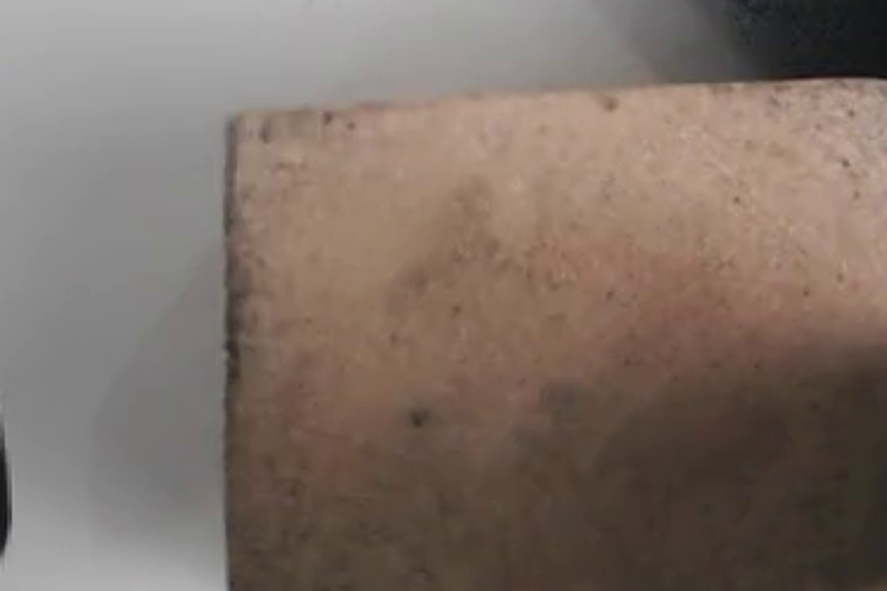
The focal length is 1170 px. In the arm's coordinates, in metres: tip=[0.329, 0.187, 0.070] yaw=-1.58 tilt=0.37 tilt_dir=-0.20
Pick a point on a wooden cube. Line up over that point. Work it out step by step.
Wooden cube: pixel (591, 423)
Going straight down, the gripper lands at: (481, 513)
Offset right in the image ≈ 0.011 m
Offset up in the image ≈ 0.009 m
Image right, in the arm's axes = (cos(yaw), sin(yaw)) = (cos(-1.58), sin(-1.58)) = (-0.009, -1.000)
Image up, in the arm's axes = (-sin(yaw), cos(yaw)) = (1.000, -0.009)
Move = offset right * image right + offset up * image up = 0.011 * (-0.009, -1.000) + 0.009 * (1.000, -0.009) = (0.009, -0.011) m
Goal = tip + move = (0.329, 0.187) + (0.009, -0.011) = (0.338, 0.176) m
Distance to move = sqrt(0.009^2 + (-0.011)^2) = 0.014 m
Already lined up (within 0.02 m)? 0.014 < 0.02, so yes
